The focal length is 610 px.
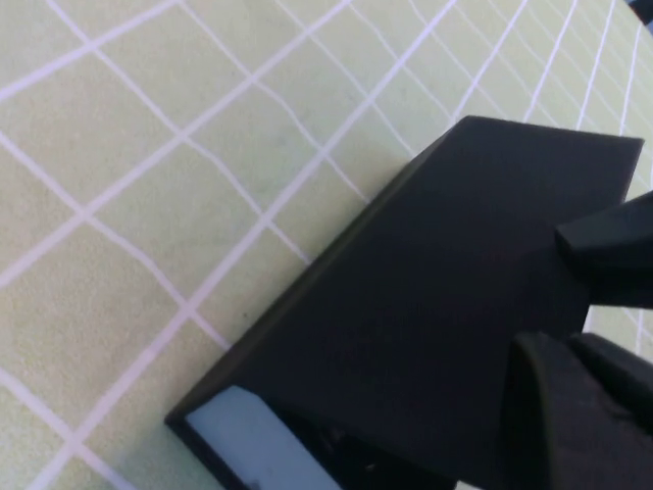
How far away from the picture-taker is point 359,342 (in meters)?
0.140

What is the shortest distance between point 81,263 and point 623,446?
0.138m

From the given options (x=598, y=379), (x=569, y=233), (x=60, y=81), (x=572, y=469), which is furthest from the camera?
(x=60, y=81)

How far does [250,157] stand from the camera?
221mm

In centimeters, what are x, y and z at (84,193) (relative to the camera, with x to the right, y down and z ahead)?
(-6.8, -1.7, 17.6)

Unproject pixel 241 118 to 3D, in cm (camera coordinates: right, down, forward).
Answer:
(-3.0, -4.9, 22.6)

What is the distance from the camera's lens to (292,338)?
0.144 metres

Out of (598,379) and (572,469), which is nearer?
(572,469)

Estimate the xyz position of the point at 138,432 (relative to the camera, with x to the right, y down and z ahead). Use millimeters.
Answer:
(-47, 46, 158)

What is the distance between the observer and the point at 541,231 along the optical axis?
166 millimetres

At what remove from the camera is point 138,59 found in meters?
0.209

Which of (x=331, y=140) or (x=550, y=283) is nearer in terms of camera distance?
(x=550, y=283)

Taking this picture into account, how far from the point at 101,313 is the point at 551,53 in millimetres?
384

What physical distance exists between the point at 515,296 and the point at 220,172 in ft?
0.357

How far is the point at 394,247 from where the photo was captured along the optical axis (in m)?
0.169

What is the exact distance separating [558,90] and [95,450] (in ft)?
1.236

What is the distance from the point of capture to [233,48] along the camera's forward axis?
23.9cm

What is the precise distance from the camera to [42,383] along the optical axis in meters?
0.148

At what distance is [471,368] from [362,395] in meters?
0.024

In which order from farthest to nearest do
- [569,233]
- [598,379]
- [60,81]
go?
[60,81]
[569,233]
[598,379]

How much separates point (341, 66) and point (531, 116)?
0.155 meters

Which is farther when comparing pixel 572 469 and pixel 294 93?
pixel 294 93

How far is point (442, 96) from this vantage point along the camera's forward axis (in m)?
0.319
